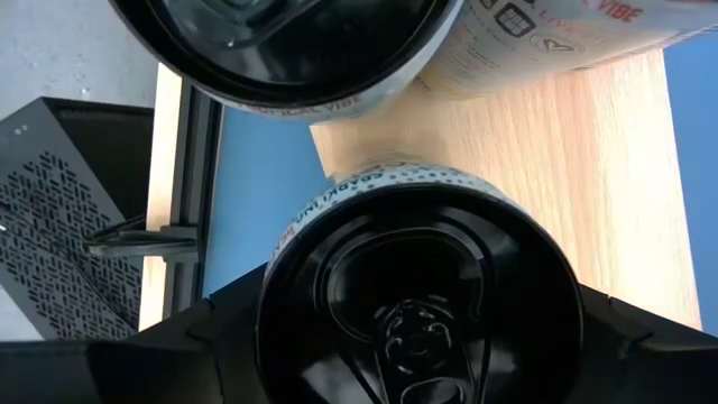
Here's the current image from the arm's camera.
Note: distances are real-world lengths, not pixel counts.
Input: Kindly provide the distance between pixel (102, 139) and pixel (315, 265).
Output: 671 mm
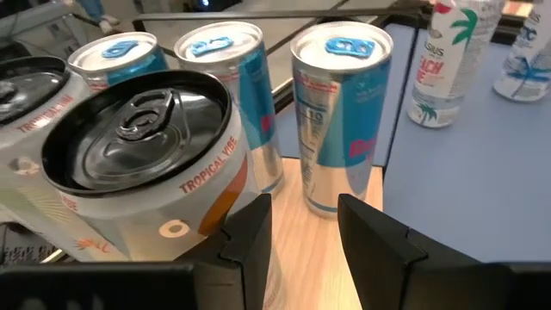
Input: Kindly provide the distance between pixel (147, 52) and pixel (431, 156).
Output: 309 mm
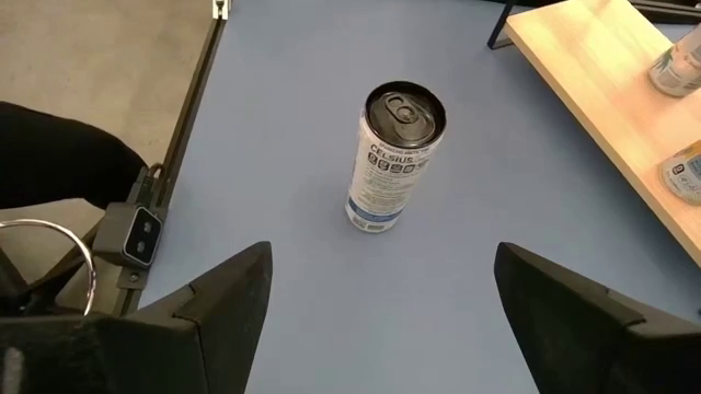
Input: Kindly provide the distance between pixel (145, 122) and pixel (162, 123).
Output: 66 mm
